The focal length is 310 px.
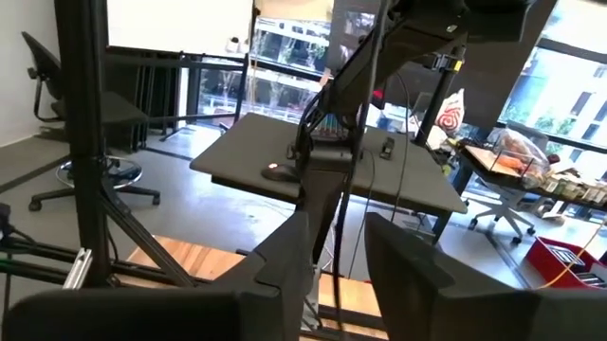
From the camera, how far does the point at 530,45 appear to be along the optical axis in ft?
9.267

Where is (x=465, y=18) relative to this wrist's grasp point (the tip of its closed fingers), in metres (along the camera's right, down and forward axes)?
(0.117, -0.144, 0.138)

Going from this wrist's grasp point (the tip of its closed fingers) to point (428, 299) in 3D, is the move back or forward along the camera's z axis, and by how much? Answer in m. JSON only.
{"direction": "back", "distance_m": 0.048}

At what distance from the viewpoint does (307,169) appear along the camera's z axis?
447 mm

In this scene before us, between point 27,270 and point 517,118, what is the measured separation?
3864 millimetres

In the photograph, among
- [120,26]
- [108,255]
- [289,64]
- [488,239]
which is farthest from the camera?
[289,64]

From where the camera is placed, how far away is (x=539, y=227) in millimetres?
3000

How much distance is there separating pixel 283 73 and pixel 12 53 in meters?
2.088

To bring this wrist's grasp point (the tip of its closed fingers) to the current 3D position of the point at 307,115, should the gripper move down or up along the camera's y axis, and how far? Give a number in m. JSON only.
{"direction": "up", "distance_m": 0.104}

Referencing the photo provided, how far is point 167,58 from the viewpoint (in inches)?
99.81

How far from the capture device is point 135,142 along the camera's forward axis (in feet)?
8.637

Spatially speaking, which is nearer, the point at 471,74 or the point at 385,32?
the point at 385,32

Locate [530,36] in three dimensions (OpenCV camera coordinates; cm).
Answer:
(204.3, -125.0, 279.7)

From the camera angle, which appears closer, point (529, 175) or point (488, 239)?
point (529, 175)

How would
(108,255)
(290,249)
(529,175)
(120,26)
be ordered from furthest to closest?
(120,26)
(529,175)
(108,255)
(290,249)

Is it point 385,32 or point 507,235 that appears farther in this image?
point 507,235

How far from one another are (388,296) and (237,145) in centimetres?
99.9

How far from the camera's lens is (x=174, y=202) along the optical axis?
2.189m

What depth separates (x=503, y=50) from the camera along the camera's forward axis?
285.0 cm

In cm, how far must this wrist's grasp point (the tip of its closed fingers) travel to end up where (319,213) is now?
39.4

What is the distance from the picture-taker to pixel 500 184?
6.151 feet

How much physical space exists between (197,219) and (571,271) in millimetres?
2725

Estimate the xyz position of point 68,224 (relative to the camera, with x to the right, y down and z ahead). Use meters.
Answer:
(-1.365, 0.303, 1.720)

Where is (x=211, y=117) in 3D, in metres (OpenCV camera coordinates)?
(-1.003, -0.556, 3.157)

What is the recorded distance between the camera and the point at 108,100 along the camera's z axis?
6.224ft

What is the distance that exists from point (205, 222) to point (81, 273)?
5.172 feet

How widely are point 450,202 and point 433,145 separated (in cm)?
206.4
